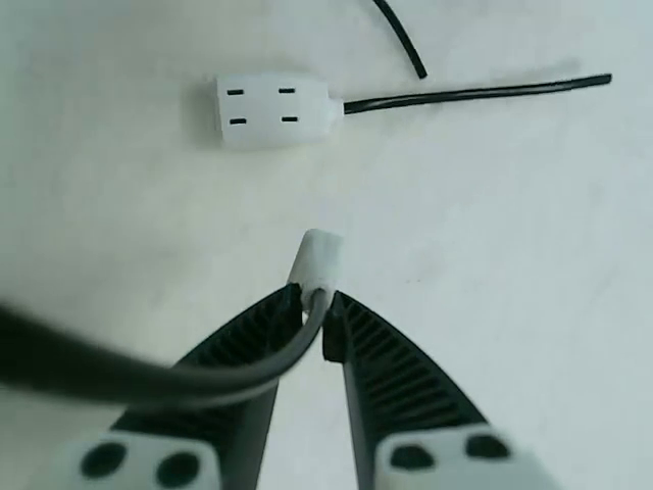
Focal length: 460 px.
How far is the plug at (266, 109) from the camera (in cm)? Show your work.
Real size ≈ 5.9 cm
Edges: (217, 113), (342, 104)
Size in the image = √((342 − 217)² + (113 − 104)²) = 125 px
Distance = focal length × real size / size in the image = 460 × 5.9 / 125 = 21.7 cm
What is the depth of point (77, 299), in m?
0.212
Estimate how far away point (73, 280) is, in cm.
21.1
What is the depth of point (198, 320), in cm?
22.1
